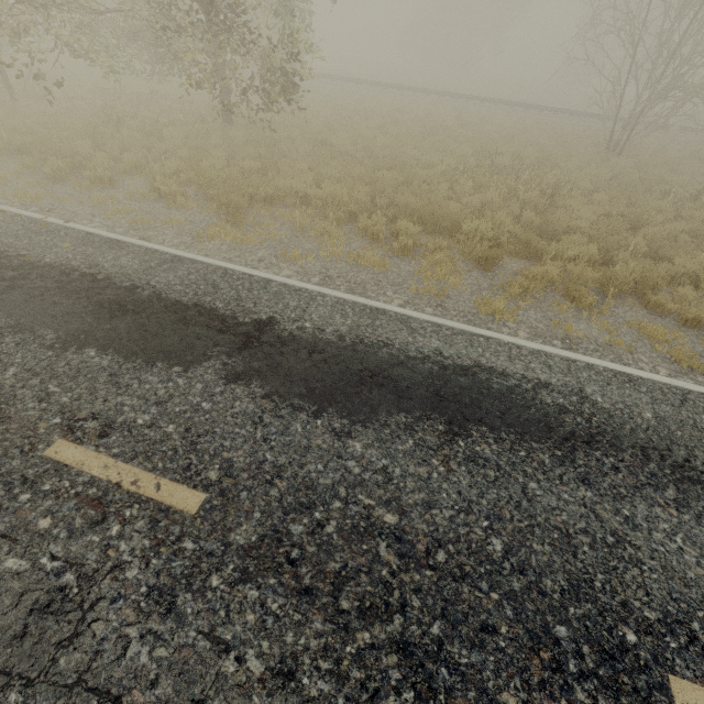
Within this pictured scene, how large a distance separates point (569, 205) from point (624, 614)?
10.6 meters

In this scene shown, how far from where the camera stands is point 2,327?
4.15 m

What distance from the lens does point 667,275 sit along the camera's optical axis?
692cm

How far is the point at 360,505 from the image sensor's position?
298cm

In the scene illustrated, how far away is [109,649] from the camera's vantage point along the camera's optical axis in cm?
218

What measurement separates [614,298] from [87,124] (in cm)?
1456

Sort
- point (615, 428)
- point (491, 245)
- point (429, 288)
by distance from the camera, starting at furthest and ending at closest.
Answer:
1. point (491, 245)
2. point (429, 288)
3. point (615, 428)

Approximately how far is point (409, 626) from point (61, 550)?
2.53 m

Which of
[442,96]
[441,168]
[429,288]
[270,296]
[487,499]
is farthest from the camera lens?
[442,96]

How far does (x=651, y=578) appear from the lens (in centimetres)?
278

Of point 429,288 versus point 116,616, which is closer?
point 116,616

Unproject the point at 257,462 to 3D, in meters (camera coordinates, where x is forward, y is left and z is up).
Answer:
(3.19, 0.85, -1.00)

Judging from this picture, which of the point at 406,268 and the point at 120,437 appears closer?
the point at 120,437

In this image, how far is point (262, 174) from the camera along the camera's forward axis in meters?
10.1

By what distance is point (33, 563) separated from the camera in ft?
8.07

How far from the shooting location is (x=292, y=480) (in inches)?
122

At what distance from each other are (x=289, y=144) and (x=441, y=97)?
18.5 metres

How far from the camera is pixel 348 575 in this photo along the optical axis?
2.58m

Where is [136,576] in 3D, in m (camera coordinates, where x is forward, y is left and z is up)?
(2.46, 1.50, -1.57)

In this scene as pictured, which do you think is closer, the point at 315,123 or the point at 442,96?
the point at 315,123

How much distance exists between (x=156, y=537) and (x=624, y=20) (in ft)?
73.5
